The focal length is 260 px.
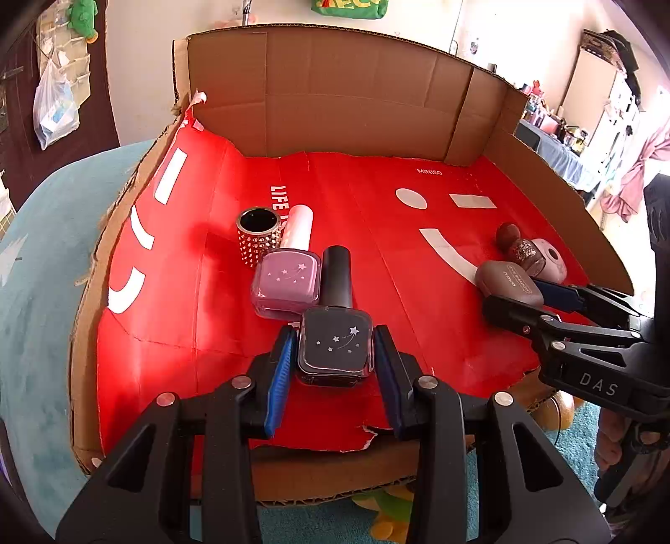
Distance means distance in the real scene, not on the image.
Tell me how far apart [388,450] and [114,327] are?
11.4 cm

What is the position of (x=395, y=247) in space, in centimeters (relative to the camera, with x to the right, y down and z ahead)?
(4.4, -1.4, 17.8)

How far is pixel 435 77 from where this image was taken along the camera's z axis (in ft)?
0.649

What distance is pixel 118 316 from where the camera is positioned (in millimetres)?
75

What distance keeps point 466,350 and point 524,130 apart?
1183 millimetres

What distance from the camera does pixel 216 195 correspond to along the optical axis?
6.56 inches

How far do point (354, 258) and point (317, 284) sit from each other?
44mm

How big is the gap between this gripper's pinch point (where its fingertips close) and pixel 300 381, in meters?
0.031

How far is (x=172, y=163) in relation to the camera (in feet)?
0.475

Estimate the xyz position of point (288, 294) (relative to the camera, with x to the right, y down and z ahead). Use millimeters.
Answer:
(-21, 13, 125)

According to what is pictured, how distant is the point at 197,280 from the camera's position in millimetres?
124

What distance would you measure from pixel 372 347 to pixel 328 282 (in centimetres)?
4.2

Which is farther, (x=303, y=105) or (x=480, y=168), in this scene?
(x=480, y=168)

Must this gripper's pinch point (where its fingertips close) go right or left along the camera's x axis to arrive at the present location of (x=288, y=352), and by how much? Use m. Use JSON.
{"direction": "left", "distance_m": 0.018}

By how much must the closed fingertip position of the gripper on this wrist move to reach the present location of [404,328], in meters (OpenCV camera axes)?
(0.041, 0.000, 0.009)

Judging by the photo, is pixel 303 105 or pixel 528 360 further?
pixel 303 105

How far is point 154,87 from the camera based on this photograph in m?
0.757

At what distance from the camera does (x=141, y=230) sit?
0.106m

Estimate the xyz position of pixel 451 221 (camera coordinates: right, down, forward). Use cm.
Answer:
(10.8, -4.2, 21.6)

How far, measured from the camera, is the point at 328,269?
0.461 ft

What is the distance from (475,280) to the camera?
167 mm

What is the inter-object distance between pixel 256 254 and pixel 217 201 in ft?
0.193

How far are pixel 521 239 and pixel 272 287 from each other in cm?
20.0

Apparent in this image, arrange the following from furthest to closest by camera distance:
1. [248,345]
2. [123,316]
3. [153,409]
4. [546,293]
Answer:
[546,293], [248,345], [123,316], [153,409]

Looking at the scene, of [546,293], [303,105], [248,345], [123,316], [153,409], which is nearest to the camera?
[153,409]

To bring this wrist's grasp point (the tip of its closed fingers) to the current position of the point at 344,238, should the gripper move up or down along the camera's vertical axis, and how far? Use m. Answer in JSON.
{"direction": "up", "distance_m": 0.055}

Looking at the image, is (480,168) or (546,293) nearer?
(546,293)
